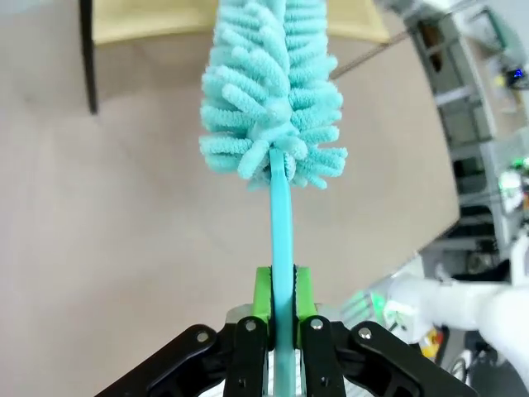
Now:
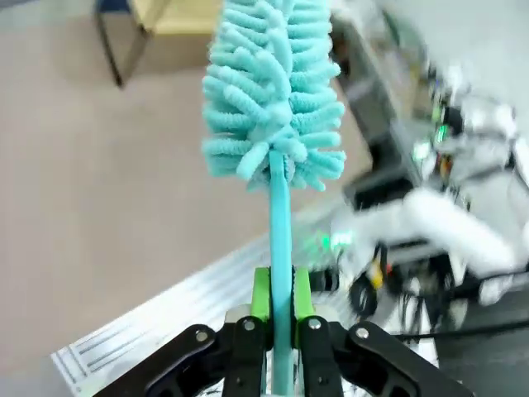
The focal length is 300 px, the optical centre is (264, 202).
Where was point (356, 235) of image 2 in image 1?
[418, 308]
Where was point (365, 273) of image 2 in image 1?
[417, 343]
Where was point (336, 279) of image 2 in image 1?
hidden
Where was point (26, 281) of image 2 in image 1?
out of view
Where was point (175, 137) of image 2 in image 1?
[171, 195]
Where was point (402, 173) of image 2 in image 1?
[484, 202]
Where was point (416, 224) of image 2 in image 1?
[492, 332]
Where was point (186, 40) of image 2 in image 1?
hidden
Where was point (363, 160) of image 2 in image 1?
[449, 210]
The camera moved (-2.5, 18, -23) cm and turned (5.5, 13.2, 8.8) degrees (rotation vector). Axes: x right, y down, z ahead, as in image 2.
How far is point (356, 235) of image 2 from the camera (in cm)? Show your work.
Match in image 1: (418, 308)
Lens distortion: too large to triangulate
Depth by eye: about 93.8 cm
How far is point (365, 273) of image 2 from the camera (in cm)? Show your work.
Match in image 1: (417, 343)
Lens distortion: too large to triangulate
Depth by eye: about 105.3 cm
